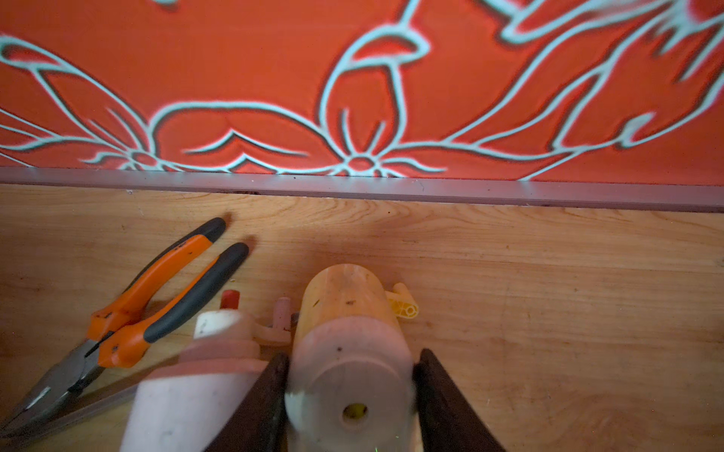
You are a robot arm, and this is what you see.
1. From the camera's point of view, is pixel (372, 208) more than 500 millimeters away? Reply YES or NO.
NO
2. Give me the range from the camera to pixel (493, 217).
From the viewpoint of this photo, pixel (493, 217) is 218 millimeters away.
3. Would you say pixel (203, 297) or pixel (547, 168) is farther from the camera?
Comparing how far pixel (203, 297) and pixel (547, 168) are from the camera, the farther is pixel (547, 168).
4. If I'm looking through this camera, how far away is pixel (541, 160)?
The estimated depth of pixel (541, 160) from the camera is 233 millimeters.
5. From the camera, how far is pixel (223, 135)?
The camera is separated from pixel (223, 135) by 248 millimeters.
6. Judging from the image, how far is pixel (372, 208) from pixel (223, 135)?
As the crow flies, pixel (372, 208) to pixel (223, 135) is 160 millimeters.
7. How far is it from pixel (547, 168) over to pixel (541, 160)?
In the real scene, pixel (547, 168) and pixel (541, 160) are separated by 14 millimeters, point to point.
